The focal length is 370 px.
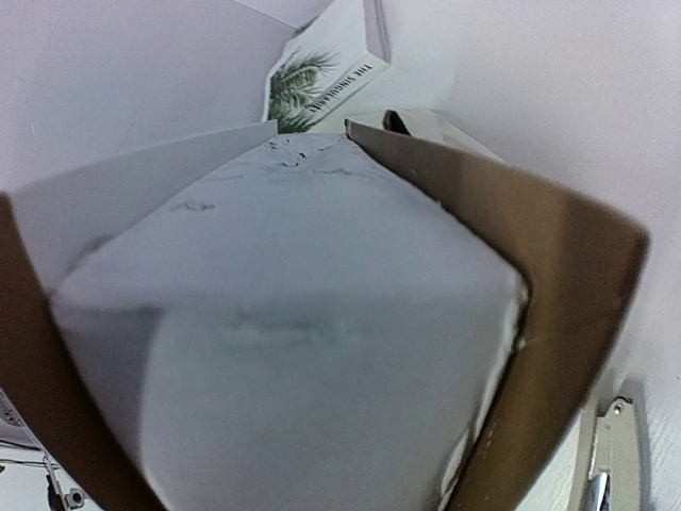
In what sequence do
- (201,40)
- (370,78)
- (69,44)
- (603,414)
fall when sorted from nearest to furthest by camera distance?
(603,414) < (370,78) < (69,44) < (201,40)

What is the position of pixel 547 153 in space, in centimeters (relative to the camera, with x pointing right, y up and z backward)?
(16.3, 7.8, -23.9)

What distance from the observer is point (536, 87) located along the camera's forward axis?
24.9 cm

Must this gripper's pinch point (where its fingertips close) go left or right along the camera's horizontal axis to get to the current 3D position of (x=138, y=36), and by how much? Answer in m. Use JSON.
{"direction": "left", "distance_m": 0.381}

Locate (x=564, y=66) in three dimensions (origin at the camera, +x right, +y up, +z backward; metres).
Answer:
(0.186, 0.153, -0.227)

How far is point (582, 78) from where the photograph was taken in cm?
21.5

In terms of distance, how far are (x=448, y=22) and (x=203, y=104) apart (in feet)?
1.691

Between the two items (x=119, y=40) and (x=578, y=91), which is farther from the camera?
(x=119, y=40)

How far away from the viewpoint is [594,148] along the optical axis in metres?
0.208

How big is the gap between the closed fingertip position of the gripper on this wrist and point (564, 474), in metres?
0.205

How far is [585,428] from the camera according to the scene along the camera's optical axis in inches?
6.45

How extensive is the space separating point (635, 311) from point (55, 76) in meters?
0.857

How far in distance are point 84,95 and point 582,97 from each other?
0.749 metres

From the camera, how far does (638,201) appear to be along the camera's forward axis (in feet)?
0.587

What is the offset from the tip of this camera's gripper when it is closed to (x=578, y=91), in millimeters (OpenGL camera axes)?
(186, 178, -124)

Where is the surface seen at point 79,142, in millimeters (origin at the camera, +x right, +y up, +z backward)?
(-475, 213, -551)

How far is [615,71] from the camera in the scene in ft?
0.627

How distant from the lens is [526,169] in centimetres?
25.3

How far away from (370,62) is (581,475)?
455mm

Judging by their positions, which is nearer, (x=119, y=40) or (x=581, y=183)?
(x=581, y=183)

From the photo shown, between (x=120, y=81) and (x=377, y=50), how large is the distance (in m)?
0.495

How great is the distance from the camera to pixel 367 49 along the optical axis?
38.9cm

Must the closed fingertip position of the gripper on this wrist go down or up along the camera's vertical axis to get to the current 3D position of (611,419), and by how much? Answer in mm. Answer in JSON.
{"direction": "down", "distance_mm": 44}

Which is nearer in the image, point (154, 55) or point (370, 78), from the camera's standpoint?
point (370, 78)

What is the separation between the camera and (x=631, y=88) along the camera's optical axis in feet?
0.596

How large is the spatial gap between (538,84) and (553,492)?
312mm

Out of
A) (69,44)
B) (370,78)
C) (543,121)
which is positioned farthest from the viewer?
(69,44)
